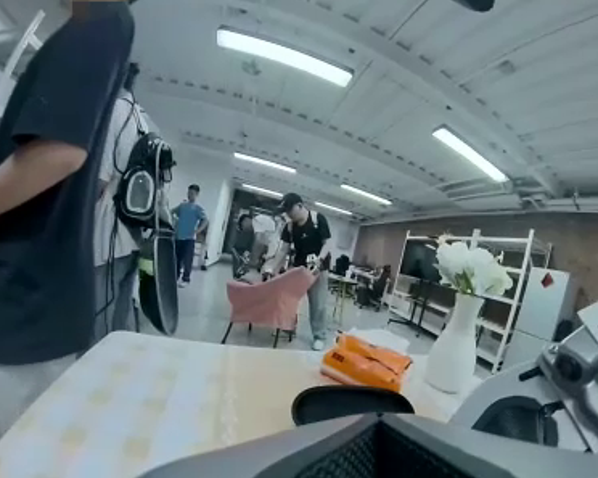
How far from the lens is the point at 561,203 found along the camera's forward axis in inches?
83.18

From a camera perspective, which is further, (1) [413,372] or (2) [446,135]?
(2) [446,135]

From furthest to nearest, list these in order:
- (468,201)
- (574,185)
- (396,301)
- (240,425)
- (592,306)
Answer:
(396,301) > (468,201) > (574,185) > (240,425) > (592,306)

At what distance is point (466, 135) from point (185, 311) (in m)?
4.289

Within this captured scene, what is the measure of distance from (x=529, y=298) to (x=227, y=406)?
3455 mm

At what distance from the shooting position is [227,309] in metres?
3.543

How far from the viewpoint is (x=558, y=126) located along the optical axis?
1.561m

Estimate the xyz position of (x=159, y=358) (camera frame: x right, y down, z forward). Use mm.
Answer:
(-249, 185, 379)

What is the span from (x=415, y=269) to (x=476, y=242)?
137.8 cm

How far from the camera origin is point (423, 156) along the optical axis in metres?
3.697

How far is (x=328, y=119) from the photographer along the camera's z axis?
3.697m

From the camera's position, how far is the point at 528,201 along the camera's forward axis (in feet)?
8.785

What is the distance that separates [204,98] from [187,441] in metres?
4.314

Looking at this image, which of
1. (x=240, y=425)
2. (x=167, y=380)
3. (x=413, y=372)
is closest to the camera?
(x=240, y=425)

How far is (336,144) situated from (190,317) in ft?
10.839

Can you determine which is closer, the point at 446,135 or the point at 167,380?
the point at 167,380

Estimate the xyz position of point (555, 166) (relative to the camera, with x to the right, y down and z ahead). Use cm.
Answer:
(321.4, -122.6, 207.3)

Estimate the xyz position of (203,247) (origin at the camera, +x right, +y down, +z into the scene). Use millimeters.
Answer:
(-2521, 156, 6606)

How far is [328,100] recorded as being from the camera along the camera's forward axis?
10.503ft

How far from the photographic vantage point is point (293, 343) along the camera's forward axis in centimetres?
256.1

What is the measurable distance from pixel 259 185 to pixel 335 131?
9.730 ft

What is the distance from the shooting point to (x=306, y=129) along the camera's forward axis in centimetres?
387.0
